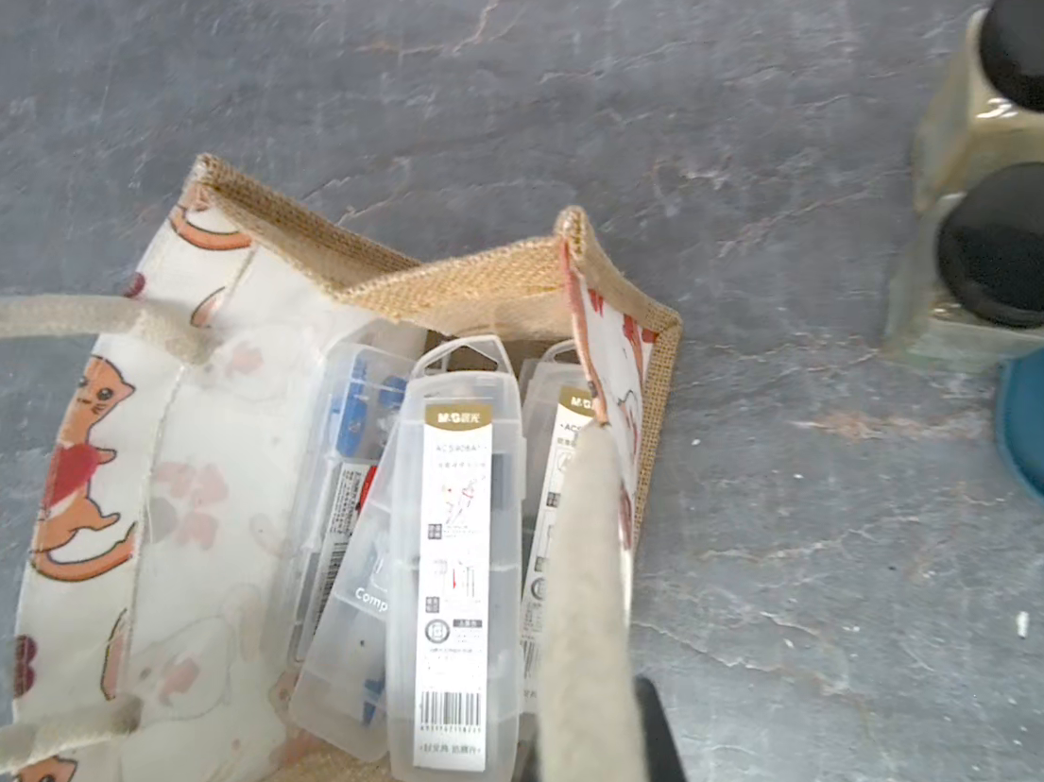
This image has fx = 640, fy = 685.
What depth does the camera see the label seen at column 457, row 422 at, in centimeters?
21.7

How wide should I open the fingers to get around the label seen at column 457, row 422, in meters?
0.024

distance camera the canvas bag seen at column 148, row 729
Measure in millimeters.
194

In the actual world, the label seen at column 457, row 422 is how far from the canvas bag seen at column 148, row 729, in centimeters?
12.6

